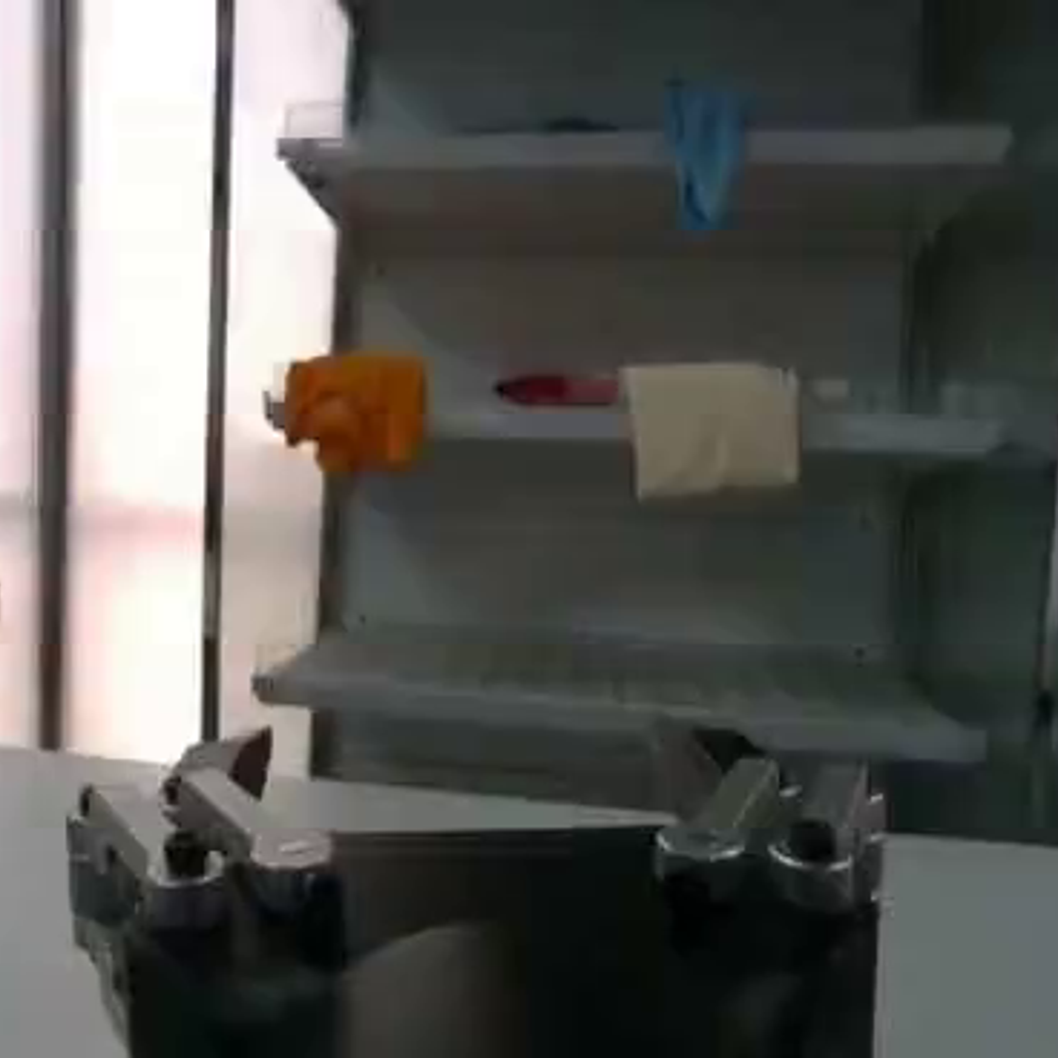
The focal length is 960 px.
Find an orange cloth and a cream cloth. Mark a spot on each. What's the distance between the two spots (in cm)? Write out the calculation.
Orange cloth: pixel (360, 392), depth ≈ 119.1 cm
Cream cloth: pixel (711, 412), depth ≈ 113.0 cm
Offset in the image plane ≈ 42.3 cm
Depth offset = 119.1 − 113.0 = 6.1 cm
Distance = √(offset in the image plane² + depth offset²) = √(42.3² + 6.1²) = 42.7 cm
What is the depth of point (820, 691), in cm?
127.0
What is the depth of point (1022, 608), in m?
1.064
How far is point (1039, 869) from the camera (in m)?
0.576
